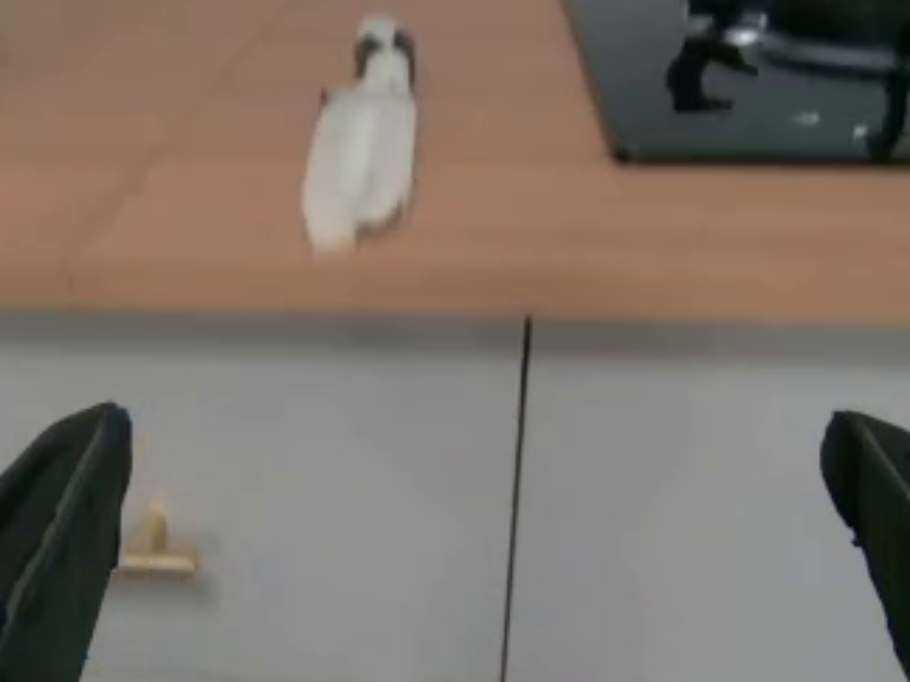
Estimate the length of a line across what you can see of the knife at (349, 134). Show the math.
True size ≈ 3.8 cm
Opposite edges: (313, 133), (415, 138)
Apparent size = √((415 - 313)² + (138 - 133)²) = 102 px
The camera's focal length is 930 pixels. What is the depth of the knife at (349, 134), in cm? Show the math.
Depth = focal length · true size / apparent size = 930 · 3.8 / 102 = 34.6 cm
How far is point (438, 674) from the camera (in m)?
0.475
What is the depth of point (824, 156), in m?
0.353
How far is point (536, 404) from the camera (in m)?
0.353
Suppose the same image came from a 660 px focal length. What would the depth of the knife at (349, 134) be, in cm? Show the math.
Depth = focal length · true size / apparent size = 660 · 3.8 / 102 = 24.6 cm
